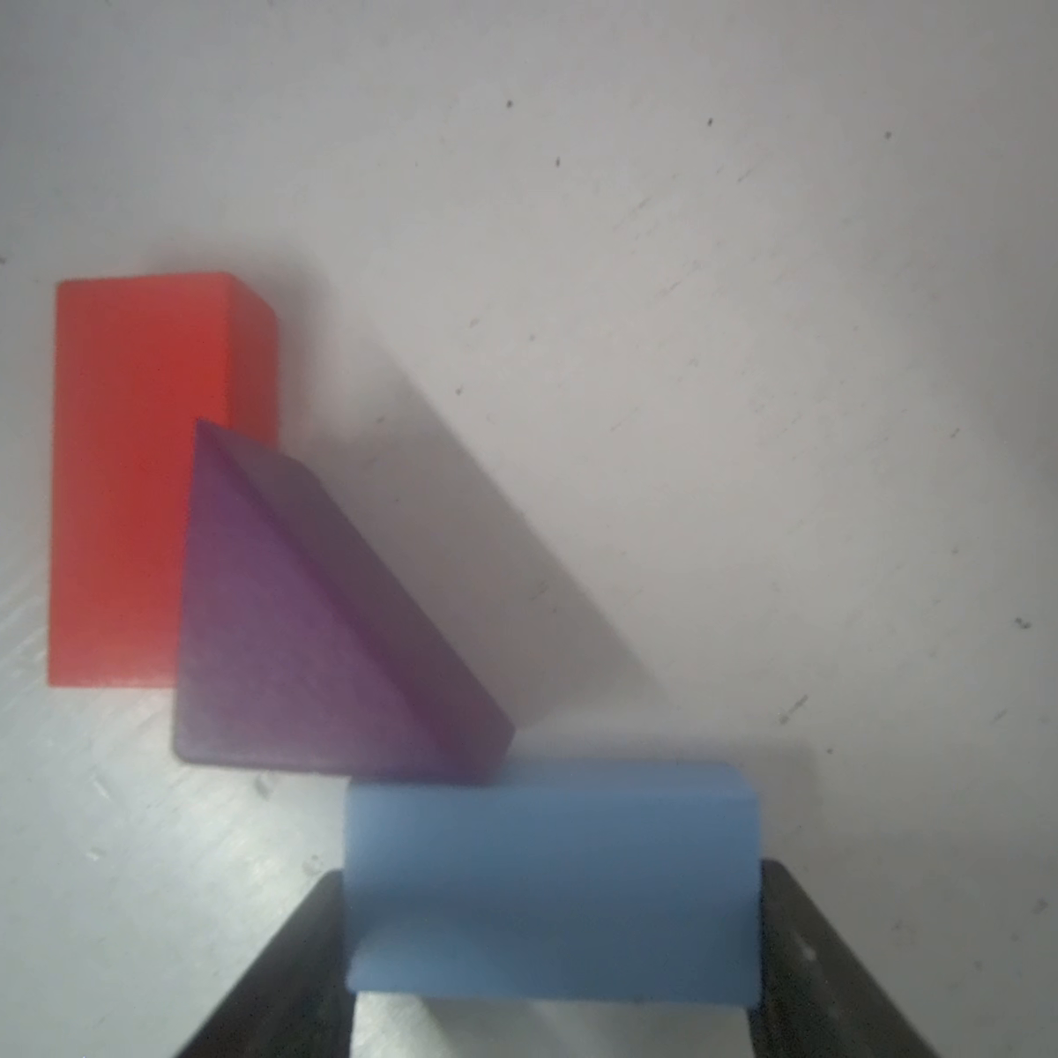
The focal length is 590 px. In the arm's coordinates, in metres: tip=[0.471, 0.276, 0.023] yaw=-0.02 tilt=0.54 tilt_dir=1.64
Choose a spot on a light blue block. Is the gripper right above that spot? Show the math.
Light blue block: at (551, 878)
Going straight down, the gripper lands at: (514, 880)
Gap right in the picture ≈ 0.005 m
Gap up in the picture ≈ 0.007 m
Picture right, in the arm's axes = (cos(yaw), sin(yaw)) = (cos(-0.02), sin(-0.02)) = (1.000, -0.020)
Picture up, in the arm's axes = (-sin(yaw), cos(yaw)) = (0.020, 1.000)
Move = gap right × picture right + gap up × picture up = 0.005 × (1.000, -0.020) + 0.007 × (0.020, 1.000) = (0.005, 0.007) m
Target = tip + move = (0.471, 0.276) + (0.005, 0.007) = (0.476, 0.283) m
Distance to move = √(0.005² + 0.007²) = 0.009 m
Lined up (within 0.02 m)? 0.009 < 0.02, so yes
